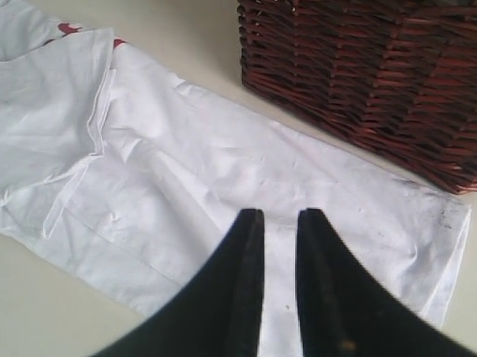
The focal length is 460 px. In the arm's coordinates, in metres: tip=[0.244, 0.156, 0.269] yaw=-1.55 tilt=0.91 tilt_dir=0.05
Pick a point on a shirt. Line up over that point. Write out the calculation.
Shirt: pixel (168, 151)
Going straight down, the gripper lands at: (287, 350)
Error right in the image ≈ -0.119 m
Error up in the image ≈ 0.179 m
Image right, in the arm's axes = (cos(yaw), sin(yaw)) = (cos(-1.55), sin(-1.55)) = (0.021, -1.000)
Image up, in the arm's axes = (-sin(yaw), cos(yaw)) = (1.000, 0.021)
Move = error right * image right + error up * image up = -0.119 * (0.021, -1.000) + 0.179 * (1.000, 0.021) = (0.177, 0.123) m
Goal = tip + move = (0.244, 0.156) + (0.177, 0.123) = (0.421, 0.279) m
Length of the move = sqrt(0.177^2 + 0.123^2) = 0.216 m
Lined up already (within 0.02 m)? 0.216 >= 0.02, so no
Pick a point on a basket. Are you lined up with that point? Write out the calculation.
Basket: pixel (411, 29)
Going straight down, the gripper lands at: (287, 350)
Error right in the image ≈ 0.088 m
Error up in the image ≈ 0.183 m
Image right, in the arm's axes = (cos(yaw), sin(yaw)) = (cos(-1.55), sin(-1.55)) = (0.021, -1.000)
Image up, in the arm's axes = (-sin(yaw), cos(yaw)) = (1.000, 0.021)
Move = error right * image right + error up * image up = 0.088 * (0.021, -1.000) + 0.183 * (1.000, 0.021) = (0.185, -0.084) m
Goal = tip + move = (0.244, 0.156) + (0.185, -0.084) = (0.429, 0.072) m
Length of the move = sqrt(0.185^2 + (-0.084)^2) = 0.203 m
Lined up (within 0.02 m)? 0.203 >= 0.02, so no
